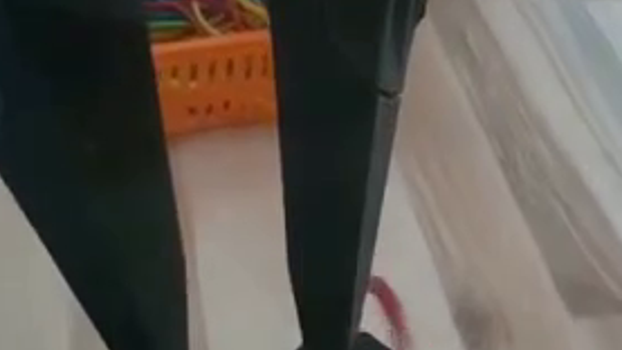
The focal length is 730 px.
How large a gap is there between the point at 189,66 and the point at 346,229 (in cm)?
20.3

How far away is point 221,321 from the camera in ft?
0.817

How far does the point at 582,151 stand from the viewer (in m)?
0.326

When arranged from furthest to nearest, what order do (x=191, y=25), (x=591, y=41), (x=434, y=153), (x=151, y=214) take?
(x=591, y=41), (x=191, y=25), (x=434, y=153), (x=151, y=214)

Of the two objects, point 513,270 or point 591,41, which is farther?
point 591,41

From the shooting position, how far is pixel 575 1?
40.2 centimetres

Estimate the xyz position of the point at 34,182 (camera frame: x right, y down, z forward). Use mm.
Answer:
(-33, 1, 87)

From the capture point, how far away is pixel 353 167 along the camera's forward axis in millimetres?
80

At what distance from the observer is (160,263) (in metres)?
0.097

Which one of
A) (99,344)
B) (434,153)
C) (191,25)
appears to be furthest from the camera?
(191,25)

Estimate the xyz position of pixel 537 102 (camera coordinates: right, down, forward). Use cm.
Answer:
(10.3, -3.3, 34.4)

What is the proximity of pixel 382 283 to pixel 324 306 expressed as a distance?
0.186 m

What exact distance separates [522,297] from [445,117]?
9.4cm

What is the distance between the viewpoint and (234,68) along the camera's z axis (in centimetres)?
28.1

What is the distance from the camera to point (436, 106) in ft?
1.099

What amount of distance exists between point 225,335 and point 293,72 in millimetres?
182

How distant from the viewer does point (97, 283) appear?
0.292 ft

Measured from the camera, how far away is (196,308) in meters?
0.251

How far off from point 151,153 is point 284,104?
0.106ft

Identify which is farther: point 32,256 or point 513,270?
point 513,270

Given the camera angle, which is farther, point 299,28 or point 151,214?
point 151,214

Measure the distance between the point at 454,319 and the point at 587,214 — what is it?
0.265 ft

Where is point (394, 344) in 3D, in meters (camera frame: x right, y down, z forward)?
(0.028, 0.059, 0.251)
